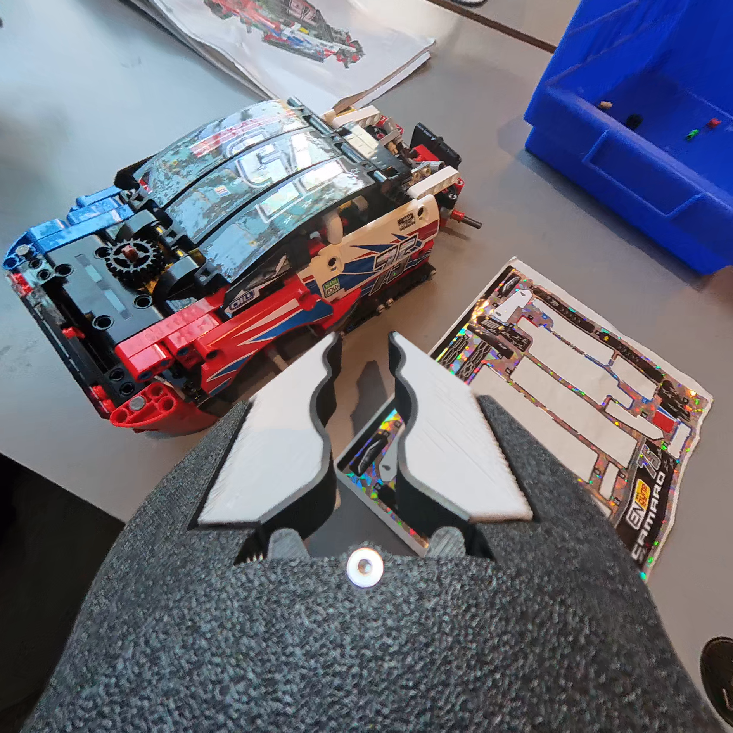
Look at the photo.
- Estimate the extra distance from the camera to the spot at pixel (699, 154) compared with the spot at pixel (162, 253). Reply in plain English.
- The depth gap between the spot at pixel (162, 253) and the farther spot at pixel (699, 154) is 17.8cm.
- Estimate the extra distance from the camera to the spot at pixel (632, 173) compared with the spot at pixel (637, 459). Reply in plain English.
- The depth gap between the spot at pixel (637, 459) and the farther spot at pixel (632, 173) is 4.4cm.
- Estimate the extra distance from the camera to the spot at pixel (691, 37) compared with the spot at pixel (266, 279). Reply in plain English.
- The depth gap between the spot at pixel (266, 279) and the farther spot at pixel (691, 37) is 20.0cm.
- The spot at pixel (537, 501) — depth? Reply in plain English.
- The spot at pixel (537, 501) lies at roughly 6.6cm from the camera.
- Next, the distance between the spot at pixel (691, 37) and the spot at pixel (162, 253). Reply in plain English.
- Straight-line distance, the spot at pixel (691, 37) to the spot at pixel (162, 253): 57.2cm.
